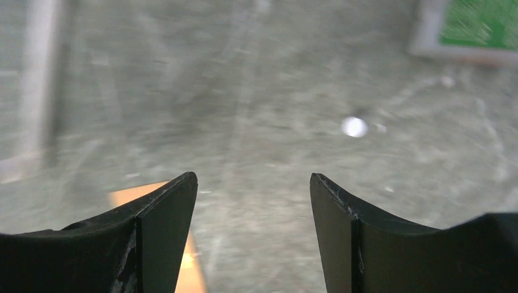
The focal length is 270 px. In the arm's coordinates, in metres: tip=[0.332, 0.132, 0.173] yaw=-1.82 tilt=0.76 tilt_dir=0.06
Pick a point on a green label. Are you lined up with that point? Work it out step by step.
Green label: at (481, 21)
Spot straight below the gripper: (300, 140)
Gap right in the image ≈ 0.150 m
Gap up in the image ≈ 0.106 m
Image right, in the arm's axes = (cos(yaw), sin(yaw)) = (cos(-1.82), sin(-1.82)) = (-0.247, -0.969)
Image up, in the arm's axes = (-sin(yaw), cos(yaw)) = (0.969, -0.247)
Move = gap right × image right + gap up × image up = 0.150 × (-0.247, -0.969) + 0.106 × (0.969, -0.247) = (0.066, -0.172) m
Goal = tip + move = (0.332, 0.132) + (0.066, -0.172) = (0.398, -0.040) m
Distance to move = √(0.066² + (-0.172)²) = 0.184 m
Lined up (within 0.02 m)? 0.184 ≥ 0.02, so no
